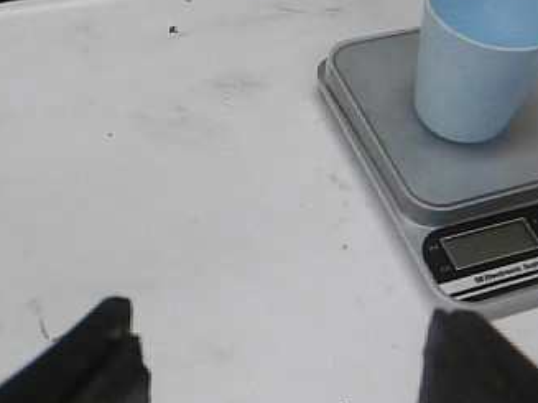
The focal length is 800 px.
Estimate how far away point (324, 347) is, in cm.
41.7
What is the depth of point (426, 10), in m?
0.42
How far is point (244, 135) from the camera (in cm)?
51.2
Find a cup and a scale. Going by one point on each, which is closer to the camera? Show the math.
Cup: pixel (484, 51), depth ≈ 40.3 cm
Scale: pixel (497, 168), depth ≈ 46.2 cm
Compare the depths: 40.3 < 46.2
Closer to the camera: cup
